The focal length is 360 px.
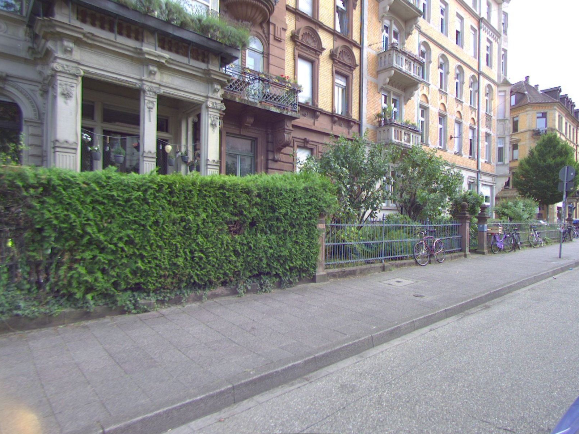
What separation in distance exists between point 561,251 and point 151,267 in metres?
16.8

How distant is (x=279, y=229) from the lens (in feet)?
22.0

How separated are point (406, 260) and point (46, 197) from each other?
26.7 ft

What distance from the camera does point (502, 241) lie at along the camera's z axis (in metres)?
13.8

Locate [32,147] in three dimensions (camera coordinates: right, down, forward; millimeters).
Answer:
(-6454, -1689, 9347)

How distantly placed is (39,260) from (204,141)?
636cm

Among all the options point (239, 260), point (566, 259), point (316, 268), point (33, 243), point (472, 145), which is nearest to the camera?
point (33, 243)

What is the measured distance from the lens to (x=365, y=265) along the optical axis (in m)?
8.52

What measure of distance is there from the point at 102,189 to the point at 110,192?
0.34 feet

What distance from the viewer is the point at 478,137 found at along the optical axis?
27.2 meters

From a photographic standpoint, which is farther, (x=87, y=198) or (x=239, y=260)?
(x=239, y=260)

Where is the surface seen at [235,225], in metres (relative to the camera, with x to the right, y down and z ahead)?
(-0.92, 0.15, 6.22)

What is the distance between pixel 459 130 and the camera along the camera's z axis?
83.6ft

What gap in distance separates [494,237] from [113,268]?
43.8 ft

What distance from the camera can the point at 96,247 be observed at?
195 inches

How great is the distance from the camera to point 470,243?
40.2 ft

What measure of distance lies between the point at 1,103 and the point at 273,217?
781 cm

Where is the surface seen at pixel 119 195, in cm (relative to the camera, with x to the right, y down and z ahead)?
(-229, -28, 494)

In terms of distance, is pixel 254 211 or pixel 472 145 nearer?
pixel 254 211

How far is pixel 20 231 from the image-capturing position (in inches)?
175

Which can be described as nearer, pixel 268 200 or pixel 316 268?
pixel 268 200

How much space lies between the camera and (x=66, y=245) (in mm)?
4668

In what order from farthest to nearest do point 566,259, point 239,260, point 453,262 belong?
point 566,259 → point 453,262 → point 239,260
